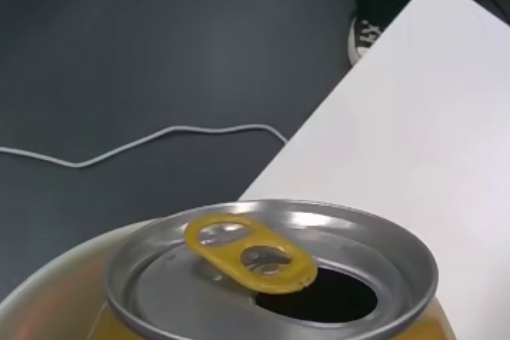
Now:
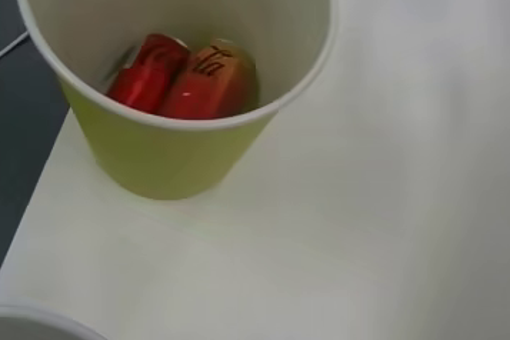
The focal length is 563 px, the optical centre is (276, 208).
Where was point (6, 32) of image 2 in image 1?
[144, 121]
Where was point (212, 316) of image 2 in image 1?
out of view
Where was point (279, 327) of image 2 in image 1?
out of view
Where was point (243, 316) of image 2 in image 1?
out of view
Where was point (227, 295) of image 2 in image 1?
out of view
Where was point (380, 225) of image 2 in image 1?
out of view
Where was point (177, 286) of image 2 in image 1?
out of view
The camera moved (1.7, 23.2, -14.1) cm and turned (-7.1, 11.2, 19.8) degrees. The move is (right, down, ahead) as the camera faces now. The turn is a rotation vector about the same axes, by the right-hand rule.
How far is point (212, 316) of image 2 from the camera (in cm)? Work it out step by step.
In image 1: out of view, so can't triangulate
Depth ~ 53.8 cm
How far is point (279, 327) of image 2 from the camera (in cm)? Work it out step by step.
In image 1: out of view, so can't triangulate
Depth ~ 55.1 cm
